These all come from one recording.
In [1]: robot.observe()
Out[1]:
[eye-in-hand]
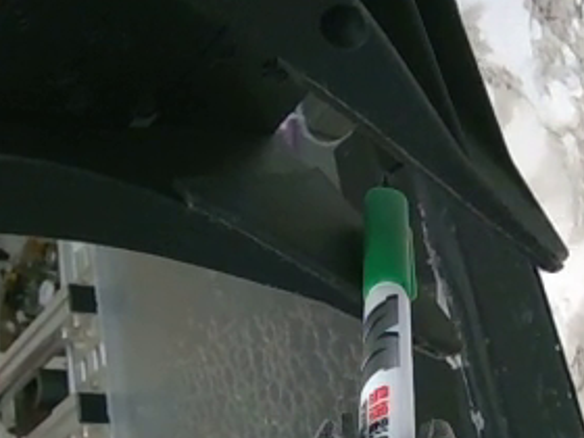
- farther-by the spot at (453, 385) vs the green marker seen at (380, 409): 29.3 centimetres
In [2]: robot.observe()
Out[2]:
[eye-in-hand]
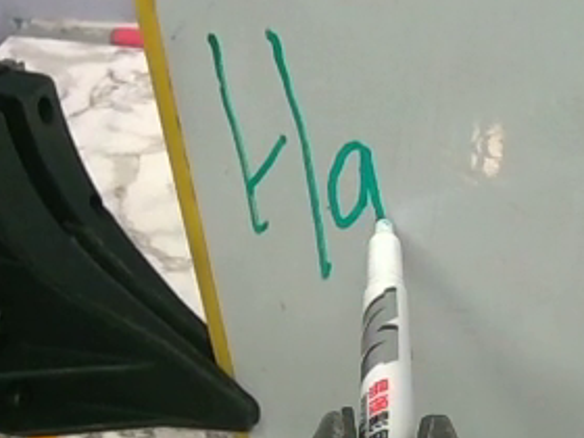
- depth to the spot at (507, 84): 17.8 centimetres
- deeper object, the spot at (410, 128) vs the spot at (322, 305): The spot at (322, 305)
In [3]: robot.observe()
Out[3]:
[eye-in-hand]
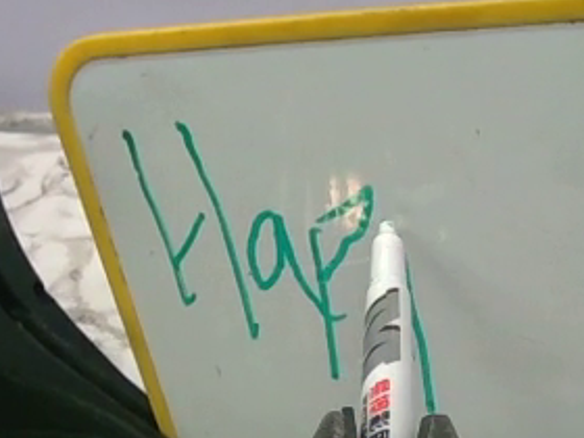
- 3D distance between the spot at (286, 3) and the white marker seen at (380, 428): 54.7 centimetres
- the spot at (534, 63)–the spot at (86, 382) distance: 17.3 centimetres
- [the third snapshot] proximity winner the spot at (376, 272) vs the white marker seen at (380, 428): The white marker seen at (380, 428)
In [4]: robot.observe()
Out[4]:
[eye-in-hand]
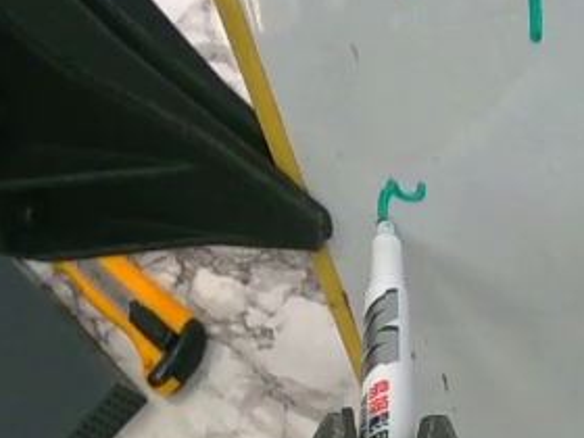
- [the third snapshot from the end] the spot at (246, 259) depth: 23.6 centimetres
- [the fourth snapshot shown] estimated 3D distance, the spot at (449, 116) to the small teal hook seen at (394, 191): 2.6 centimetres
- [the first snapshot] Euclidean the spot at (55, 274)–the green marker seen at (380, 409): 230.9 centimetres
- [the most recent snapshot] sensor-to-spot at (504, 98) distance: 16.7 centimetres
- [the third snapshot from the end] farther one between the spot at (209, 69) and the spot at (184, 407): The spot at (184, 407)
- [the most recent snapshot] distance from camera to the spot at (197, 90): 20.4 centimetres
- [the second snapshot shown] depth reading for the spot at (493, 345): 20.8 centimetres
